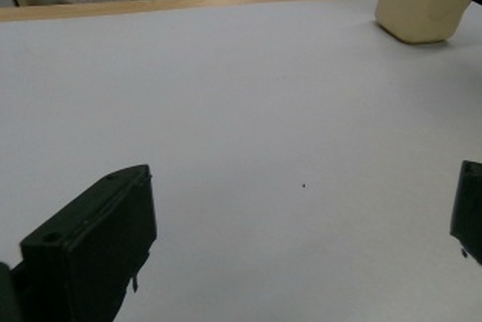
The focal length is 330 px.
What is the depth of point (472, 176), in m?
0.082
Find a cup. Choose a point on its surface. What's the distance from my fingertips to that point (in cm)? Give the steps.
Where the fingertips would meet: at (297, 179), depth: about 11.4 cm
Cup: at (426, 9), depth: about 35.7 cm
Ahead = object depth - fingertip depth = 35.7 - 11.4 = 24.3 cm
Right of the fingertips: about 16.1 cm
Down from the fingertips: about -16.8 cm
Total distance = sqrt(ahead^2 + right^2 + down^2) = sqrt(24.3^2 + 16.1^2 + (-16.8)^2) = 33.6 cm
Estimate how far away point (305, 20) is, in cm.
41.4
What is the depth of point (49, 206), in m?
0.186
